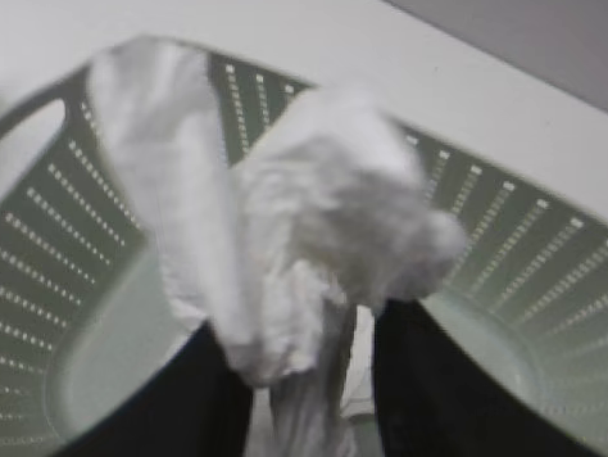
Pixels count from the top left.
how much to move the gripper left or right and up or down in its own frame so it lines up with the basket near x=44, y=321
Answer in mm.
98 mm left / 61 mm down.
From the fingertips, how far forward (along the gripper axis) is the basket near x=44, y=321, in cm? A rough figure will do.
~10 cm.
